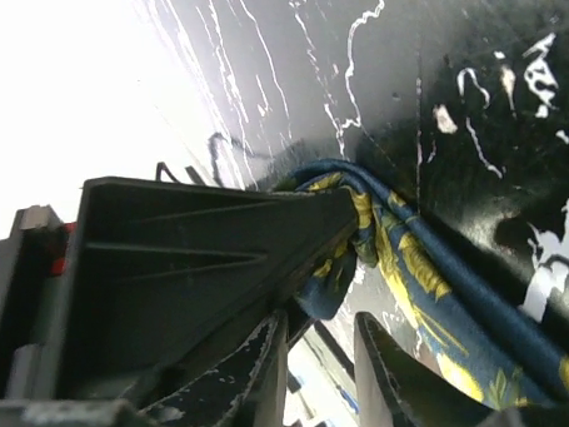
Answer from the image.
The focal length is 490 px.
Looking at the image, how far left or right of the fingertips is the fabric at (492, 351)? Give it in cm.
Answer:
4.4 centimetres to the right
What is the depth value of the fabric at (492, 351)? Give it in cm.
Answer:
12.4 centimetres
